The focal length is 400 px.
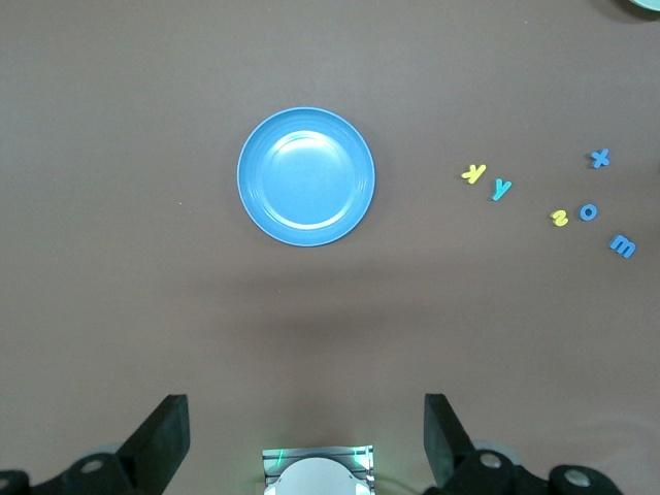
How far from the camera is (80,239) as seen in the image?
0.614 m

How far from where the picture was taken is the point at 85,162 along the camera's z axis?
58.9 centimetres

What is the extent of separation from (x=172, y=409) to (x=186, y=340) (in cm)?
55.6

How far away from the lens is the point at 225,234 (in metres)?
0.614

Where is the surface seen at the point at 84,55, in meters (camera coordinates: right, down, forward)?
(-0.351, -0.278, 0.558)

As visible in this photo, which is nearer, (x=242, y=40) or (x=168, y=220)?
(x=242, y=40)

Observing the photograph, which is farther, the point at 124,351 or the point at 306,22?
the point at 124,351

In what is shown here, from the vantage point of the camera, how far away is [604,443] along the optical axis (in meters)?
0.699

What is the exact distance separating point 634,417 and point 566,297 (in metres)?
0.263

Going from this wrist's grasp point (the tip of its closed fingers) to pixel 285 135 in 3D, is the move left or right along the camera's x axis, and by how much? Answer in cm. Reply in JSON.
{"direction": "left", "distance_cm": 5.9}

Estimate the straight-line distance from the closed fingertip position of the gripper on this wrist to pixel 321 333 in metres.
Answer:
0.491

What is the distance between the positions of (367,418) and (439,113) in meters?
0.507

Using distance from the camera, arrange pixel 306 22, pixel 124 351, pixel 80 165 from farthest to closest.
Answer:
pixel 124 351 > pixel 80 165 > pixel 306 22

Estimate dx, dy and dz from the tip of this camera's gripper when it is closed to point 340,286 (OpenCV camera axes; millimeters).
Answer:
(22, -8, 469)

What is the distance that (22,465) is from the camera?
70.0 cm

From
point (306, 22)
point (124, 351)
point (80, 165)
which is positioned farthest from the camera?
point (124, 351)

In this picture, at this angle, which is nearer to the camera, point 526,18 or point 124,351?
point 526,18

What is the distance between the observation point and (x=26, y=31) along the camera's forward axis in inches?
21.71

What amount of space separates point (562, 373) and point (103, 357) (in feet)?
2.521

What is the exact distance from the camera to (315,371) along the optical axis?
2.179 feet

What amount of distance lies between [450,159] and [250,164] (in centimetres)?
29.4

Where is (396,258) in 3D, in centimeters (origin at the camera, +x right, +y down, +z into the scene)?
(9.9, 1.0, 62.4)

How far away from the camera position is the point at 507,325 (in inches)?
25.57

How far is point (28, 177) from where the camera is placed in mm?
594

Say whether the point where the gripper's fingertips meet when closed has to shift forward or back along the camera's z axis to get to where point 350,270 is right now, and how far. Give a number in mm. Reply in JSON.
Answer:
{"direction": "forward", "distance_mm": 464}

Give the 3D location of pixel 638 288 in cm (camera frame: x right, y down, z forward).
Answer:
(49.2, 5.8, 63.8)

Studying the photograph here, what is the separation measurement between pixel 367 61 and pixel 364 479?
0.693 m
